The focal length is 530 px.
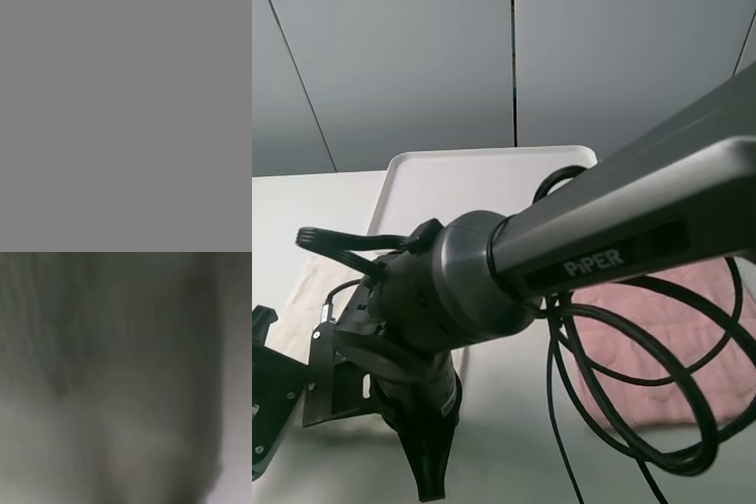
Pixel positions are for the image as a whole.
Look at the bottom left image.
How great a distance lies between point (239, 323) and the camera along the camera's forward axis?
0.091 m

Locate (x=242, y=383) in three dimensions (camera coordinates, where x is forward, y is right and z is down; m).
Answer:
(0.098, 0.021, 0.001)

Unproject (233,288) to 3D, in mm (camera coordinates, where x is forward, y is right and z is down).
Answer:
(88, 17, -14)

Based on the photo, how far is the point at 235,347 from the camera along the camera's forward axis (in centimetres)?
9.4

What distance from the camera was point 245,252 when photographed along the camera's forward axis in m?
0.085

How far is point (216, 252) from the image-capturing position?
0.084 m

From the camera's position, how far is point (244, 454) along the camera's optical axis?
10.8cm

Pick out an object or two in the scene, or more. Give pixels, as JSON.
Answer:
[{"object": "white towel", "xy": [4, 452]}]

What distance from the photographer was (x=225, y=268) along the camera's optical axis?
0.282 feet

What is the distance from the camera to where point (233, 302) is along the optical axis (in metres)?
0.089

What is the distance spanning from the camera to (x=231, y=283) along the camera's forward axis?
0.287 ft
